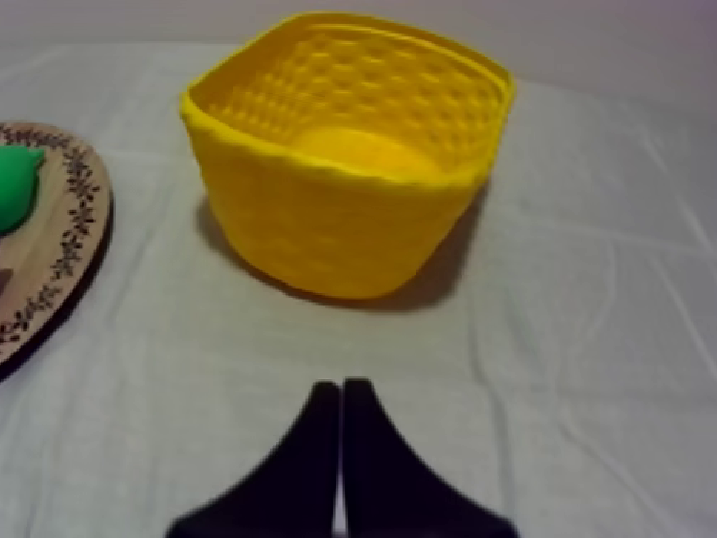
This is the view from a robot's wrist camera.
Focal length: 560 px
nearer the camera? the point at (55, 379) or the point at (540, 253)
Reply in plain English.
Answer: The point at (55, 379) is closer.
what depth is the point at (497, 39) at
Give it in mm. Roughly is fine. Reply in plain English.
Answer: Roughly 610 millimetres.
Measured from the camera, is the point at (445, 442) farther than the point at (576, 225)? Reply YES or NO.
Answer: NO
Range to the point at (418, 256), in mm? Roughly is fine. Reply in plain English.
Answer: 319 millimetres.
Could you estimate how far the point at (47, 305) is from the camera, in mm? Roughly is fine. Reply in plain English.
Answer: Approximately 296 millimetres.
